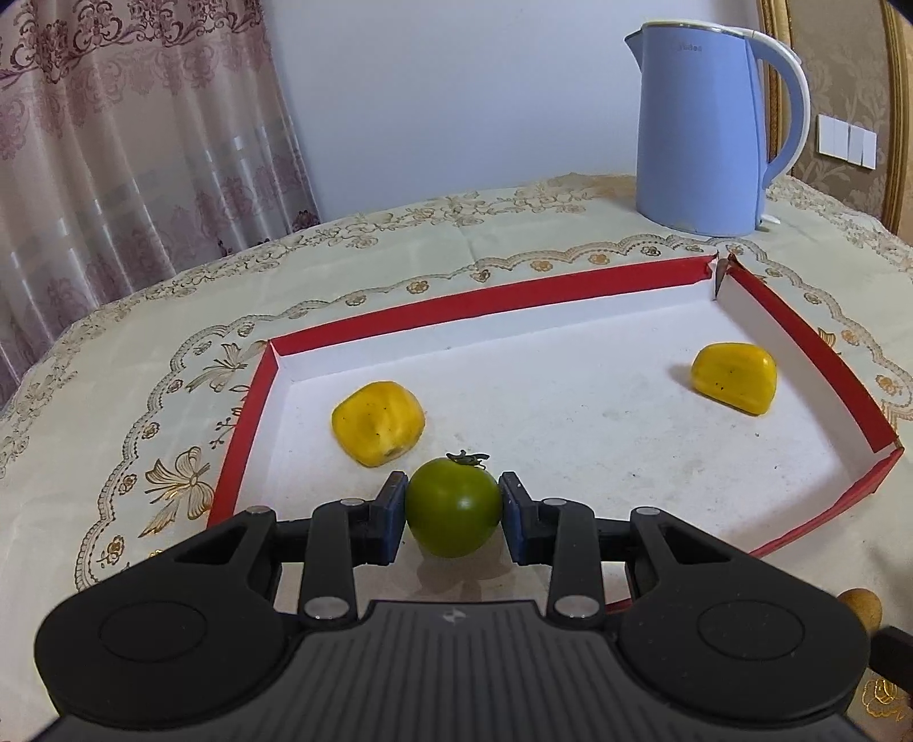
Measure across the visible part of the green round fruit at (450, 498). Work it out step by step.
Real size ≈ 3.3 cm
Endpoints: (436, 458), (469, 553)
Size in pixels = sqrt((469 - 436)^2 + (553 - 458)^2) = 101 px
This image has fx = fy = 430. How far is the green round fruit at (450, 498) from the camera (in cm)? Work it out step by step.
Depth = focal length * real size / size in pixels = 430 * 3.3 / 101 = 14.0 cm
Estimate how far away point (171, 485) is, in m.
0.216
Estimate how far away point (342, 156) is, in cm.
109.3
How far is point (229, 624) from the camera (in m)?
0.051
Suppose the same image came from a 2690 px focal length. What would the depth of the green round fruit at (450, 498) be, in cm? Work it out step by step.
Depth = focal length * real size / size in pixels = 2690 * 3.3 / 101 = 87.9 cm
